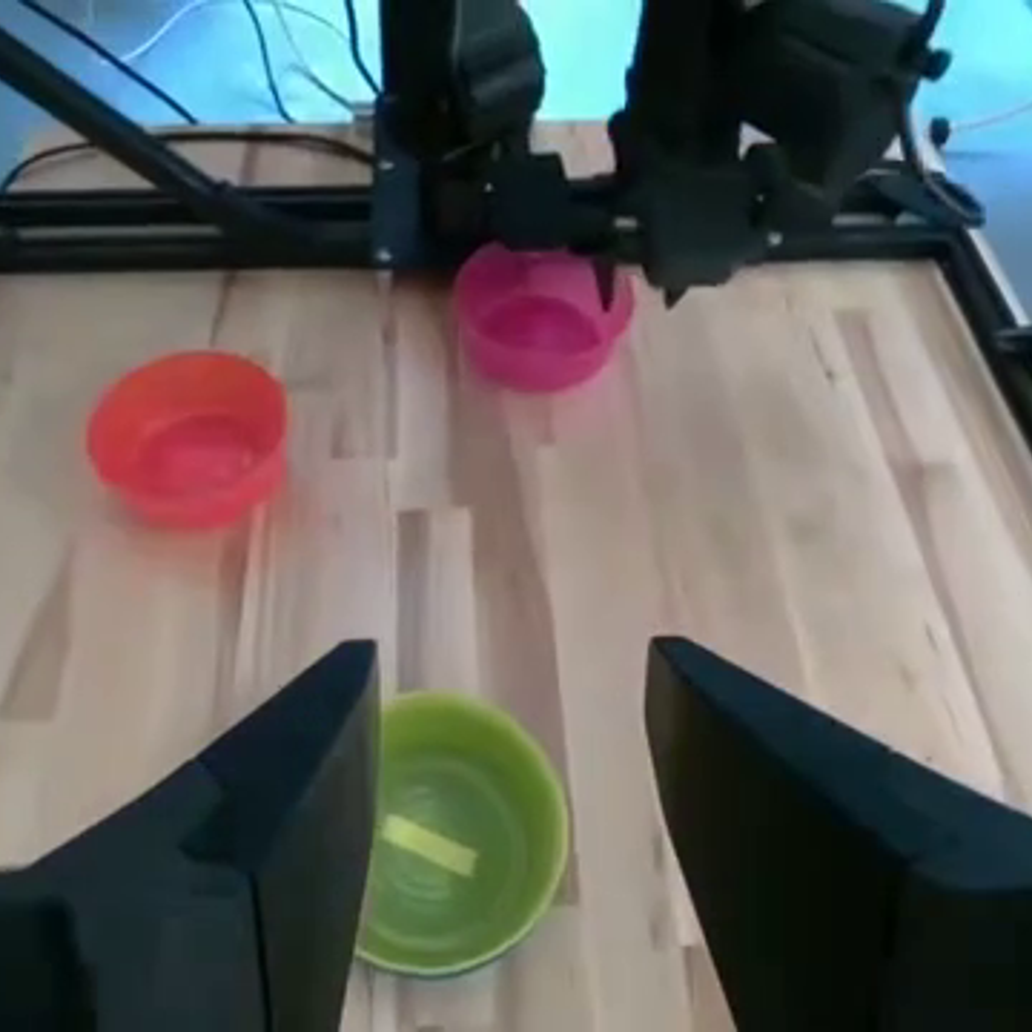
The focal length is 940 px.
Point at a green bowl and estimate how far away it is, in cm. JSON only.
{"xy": [471, 827], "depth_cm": 42.7}
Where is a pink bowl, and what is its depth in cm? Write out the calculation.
Position in the image: (537, 328)
Opposite edges: (454, 310), (622, 332)
Apparent span = sqrt((622 - 454)^2 + (332 - 310)^2) = 169 px
Real span: about 11.4 cm
Depth = focal length * real span / apparent span = 940 * 11.4 / 169 = 63.4 cm
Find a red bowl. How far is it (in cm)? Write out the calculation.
Position in the image: (184, 425)
Opposite edges: (87, 440), (285, 440)
Apparent span = 285 - 87 = 198 px
Real span: about 11.9 cm
Depth = focal length * real span / apparent span = 940 * 11.9 / 198 = 56.5 cm
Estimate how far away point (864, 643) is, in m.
0.525
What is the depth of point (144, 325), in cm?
67.2
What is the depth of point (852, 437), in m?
0.614
